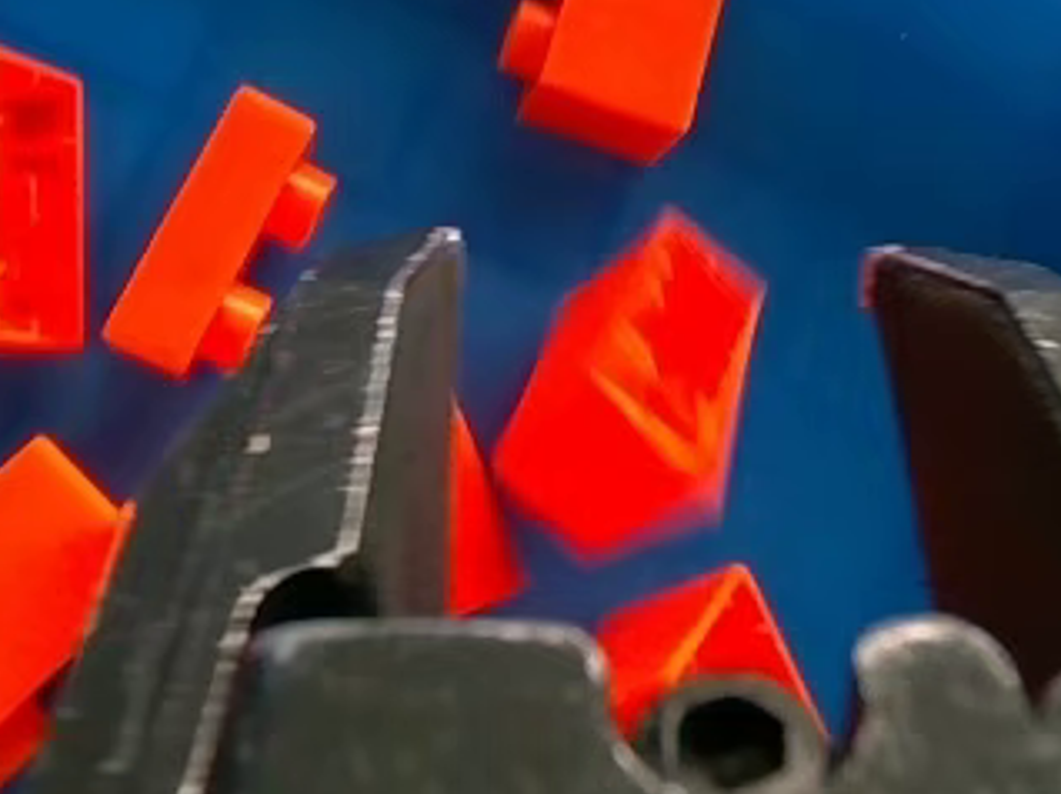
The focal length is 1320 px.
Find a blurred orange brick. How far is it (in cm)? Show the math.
Position in the image: (642, 385)
Endpoints: (574, 548), (713, 245)
Size in the image = √((713 - 574)² + (548 - 245)²) = 333 px
Actual size ≈ 4.0 cm
Depth = focal length · actual size / size in the image = 1320 · 4.0 / 333 = 15.9 cm
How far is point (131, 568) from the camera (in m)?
0.065
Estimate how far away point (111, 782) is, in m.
0.062
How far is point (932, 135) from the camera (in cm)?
19.5
